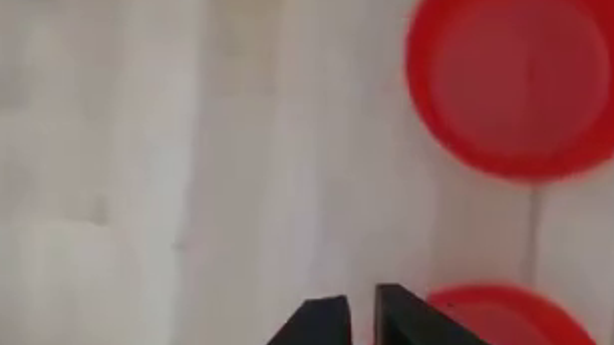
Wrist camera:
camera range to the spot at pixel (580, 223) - 0.339m.
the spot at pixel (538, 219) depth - 0.342m.
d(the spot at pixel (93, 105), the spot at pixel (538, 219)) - 0.258m.
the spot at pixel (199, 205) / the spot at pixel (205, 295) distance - 0.051m.
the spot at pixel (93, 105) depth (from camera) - 0.380m.
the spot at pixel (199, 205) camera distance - 0.368m.
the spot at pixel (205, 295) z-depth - 0.364m.
